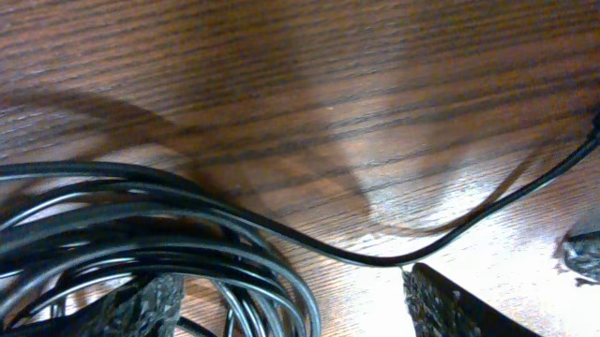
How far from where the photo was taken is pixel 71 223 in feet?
0.252

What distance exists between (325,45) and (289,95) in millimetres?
16

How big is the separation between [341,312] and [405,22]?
106 millimetres

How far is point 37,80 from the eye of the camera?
6.8 centimetres

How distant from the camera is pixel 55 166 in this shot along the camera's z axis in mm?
74

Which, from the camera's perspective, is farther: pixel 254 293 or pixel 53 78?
pixel 254 293

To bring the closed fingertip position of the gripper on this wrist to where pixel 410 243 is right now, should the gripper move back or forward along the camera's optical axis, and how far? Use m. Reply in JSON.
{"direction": "forward", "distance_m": 0.019}

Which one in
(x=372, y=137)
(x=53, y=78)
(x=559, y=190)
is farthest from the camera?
(x=559, y=190)

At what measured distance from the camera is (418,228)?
0.369 ft

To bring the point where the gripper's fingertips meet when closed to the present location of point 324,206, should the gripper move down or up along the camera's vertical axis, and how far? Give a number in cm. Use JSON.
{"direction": "up", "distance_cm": 2.2}

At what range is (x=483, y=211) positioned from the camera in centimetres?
11.6

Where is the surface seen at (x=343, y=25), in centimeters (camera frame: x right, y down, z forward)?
(1.1, -3.7, 7.8)

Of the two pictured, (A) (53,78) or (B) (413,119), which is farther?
(B) (413,119)

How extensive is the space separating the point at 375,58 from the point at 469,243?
3.40 inches

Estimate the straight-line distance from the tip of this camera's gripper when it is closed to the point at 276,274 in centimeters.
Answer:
1.1

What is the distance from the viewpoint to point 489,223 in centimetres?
12.0

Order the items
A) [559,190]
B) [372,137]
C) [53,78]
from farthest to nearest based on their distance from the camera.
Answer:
[559,190] → [372,137] → [53,78]

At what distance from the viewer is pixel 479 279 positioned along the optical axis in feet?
0.437

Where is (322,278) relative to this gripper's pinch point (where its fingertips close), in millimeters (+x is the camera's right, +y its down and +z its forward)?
(9, 7, 17)

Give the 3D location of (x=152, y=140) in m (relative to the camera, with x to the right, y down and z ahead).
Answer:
(-0.039, -0.007, 0.079)

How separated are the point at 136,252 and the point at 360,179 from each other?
0.227 ft

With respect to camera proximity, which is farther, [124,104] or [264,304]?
[264,304]

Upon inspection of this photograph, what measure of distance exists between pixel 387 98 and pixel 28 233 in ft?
0.334

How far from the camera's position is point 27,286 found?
8.0 cm

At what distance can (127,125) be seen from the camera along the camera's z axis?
0.076 meters

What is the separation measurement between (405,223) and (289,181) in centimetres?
4.8

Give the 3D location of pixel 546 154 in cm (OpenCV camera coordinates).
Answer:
(9.1, -0.5, 11.1)
